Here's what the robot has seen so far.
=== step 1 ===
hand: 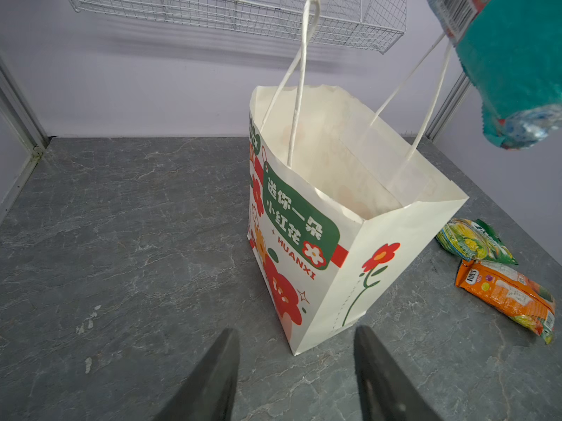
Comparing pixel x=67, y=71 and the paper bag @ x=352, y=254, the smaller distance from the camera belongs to the paper bag @ x=352, y=254.
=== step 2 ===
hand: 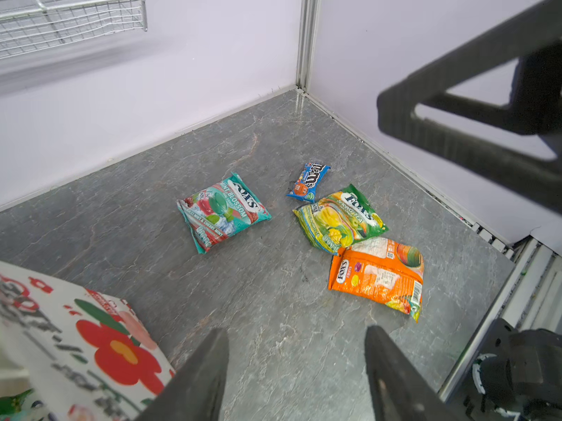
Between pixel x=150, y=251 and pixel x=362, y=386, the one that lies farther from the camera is pixel x=150, y=251.
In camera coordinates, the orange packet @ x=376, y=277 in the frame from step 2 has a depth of 15.5 inches.
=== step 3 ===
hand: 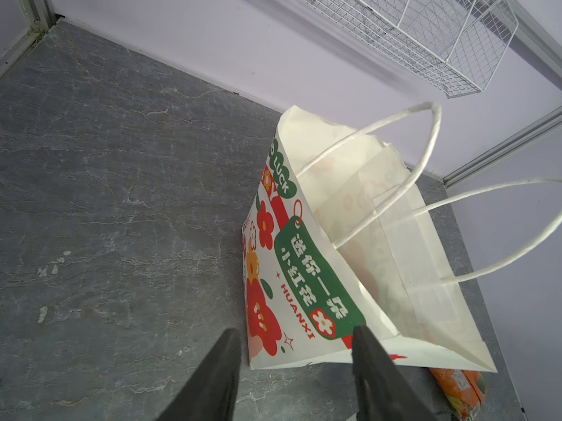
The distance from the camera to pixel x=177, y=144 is 18.0 inches.
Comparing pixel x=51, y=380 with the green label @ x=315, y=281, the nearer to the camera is the green label @ x=315, y=281.
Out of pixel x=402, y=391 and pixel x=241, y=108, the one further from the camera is pixel x=241, y=108.
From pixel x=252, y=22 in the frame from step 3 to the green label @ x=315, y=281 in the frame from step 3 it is 20.3 inches.
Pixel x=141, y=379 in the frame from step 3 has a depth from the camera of 11.9 inches.
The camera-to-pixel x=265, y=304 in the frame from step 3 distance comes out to 10.5 inches.
